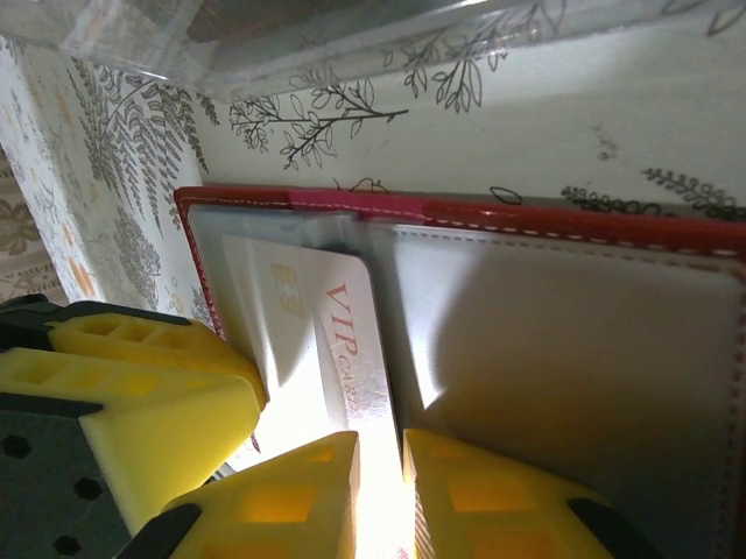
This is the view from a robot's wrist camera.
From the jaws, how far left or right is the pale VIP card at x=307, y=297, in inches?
It comes to 0.6 in left.

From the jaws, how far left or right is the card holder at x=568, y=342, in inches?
It comes to 1.1 in right.

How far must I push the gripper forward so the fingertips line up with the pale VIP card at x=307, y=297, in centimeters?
1.9 cm.

